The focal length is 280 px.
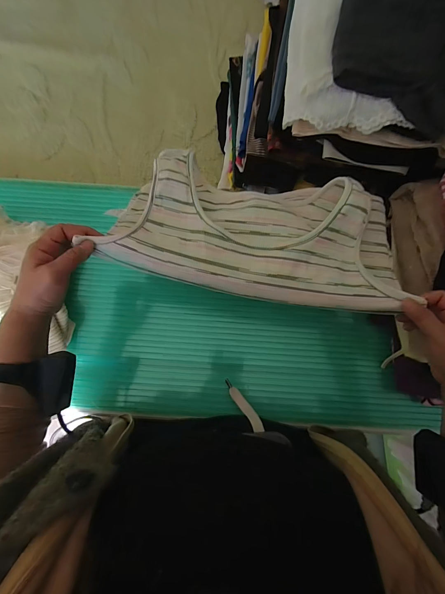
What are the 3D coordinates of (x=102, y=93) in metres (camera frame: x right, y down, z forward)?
(-0.274, -0.466, 0.633)

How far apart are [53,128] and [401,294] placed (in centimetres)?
76.7

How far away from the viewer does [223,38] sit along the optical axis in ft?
2.138

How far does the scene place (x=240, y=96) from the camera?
1.785 ft

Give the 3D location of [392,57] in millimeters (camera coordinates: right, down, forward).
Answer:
(201, -283, 327)

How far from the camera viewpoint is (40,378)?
1.073ft

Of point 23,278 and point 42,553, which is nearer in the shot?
point 42,553

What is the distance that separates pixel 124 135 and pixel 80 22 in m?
0.323

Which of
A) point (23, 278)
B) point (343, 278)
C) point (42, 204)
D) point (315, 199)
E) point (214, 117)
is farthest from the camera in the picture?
point (214, 117)

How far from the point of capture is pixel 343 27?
0.350 m

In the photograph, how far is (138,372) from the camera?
62.9cm

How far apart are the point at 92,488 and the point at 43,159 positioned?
67.9cm

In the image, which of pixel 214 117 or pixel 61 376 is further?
pixel 214 117

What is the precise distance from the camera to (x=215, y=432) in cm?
42.2

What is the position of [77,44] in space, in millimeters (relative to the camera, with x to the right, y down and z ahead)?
(-341, -592, 650)

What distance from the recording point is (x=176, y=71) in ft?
2.098

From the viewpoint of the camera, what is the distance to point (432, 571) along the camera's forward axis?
164 mm

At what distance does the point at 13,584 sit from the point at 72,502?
44mm

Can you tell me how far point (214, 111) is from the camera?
625 millimetres

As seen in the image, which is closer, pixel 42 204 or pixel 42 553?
pixel 42 553

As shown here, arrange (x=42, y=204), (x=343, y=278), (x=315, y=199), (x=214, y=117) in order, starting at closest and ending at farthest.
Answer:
(x=343, y=278) → (x=315, y=199) → (x=42, y=204) → (x=214, y=117)

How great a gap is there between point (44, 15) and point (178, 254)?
2.597ft

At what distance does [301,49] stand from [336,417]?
2.077 ft
